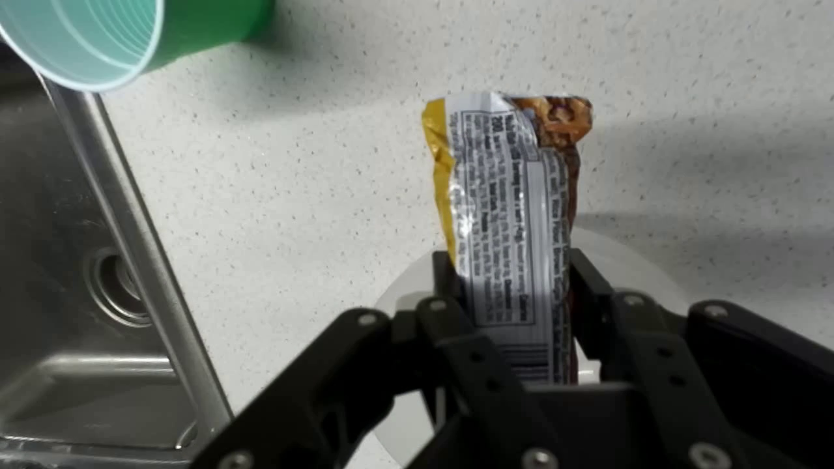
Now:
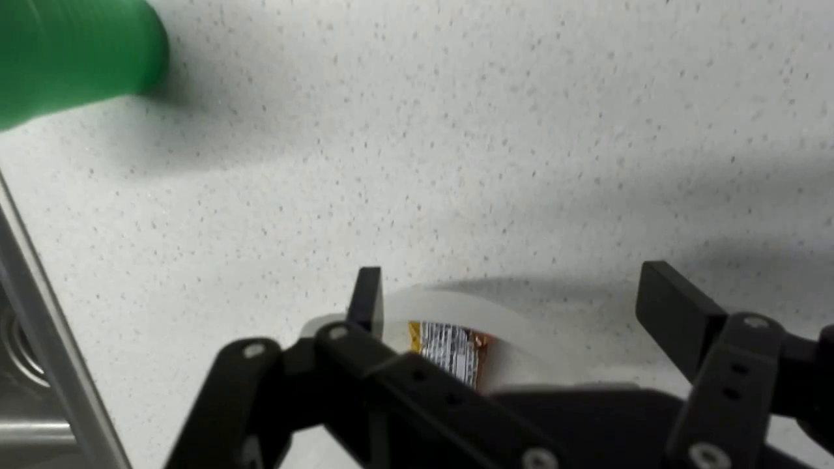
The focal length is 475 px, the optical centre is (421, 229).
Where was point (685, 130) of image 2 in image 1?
[786, 69]
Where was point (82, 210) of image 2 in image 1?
[185, 153]
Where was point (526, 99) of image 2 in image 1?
[627, 40]
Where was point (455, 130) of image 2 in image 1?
[553, 72]
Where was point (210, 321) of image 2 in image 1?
[302, 257]
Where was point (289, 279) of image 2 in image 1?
[380, 217]
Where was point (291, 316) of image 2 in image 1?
[380, 252]
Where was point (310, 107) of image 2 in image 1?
[410, 50]
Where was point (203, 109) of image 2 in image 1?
[305, 54]
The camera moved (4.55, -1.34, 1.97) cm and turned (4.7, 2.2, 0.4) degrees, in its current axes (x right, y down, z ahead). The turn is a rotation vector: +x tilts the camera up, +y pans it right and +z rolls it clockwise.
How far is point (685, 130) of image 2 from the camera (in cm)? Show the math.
Same point in image 1: (786, 69)
Lens distortion: small
Without the rotation = (786, 69) rotated by (-4.7, -2.2, -0.4) degrees = (749, 113)
Shift in x = 749 - 685 = 64 px
Pixels from centre = 749 - 421 = 328 px
Depth = (focal length * move right - pixels from centre * move ahead) / shift = (475 * 4.55 - 328 * 1.97) / 64 = (2161.25 - 646.16) / 64 = 1515.09 / 64 = 23.7 cm
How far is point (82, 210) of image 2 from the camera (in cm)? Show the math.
Same point in image 1: (185, 153)
Lens distortion: small
Without the rotation = (185, 153) rotated by (-4.7, -2.2, -0.4) degrees = (164, 193)
Shift in x = 164 - 82 = 82 px
Pixels from centre = 164 - 421 = -257 px
Depth = (focal length * move right - pixels from centre * move ahead) / shift = (475 * 4.55 - (-257) * 1.97) / 82 = (2161.25 - (-506.29)) / 82 = 2667.54 / 82 = 32.5 cm
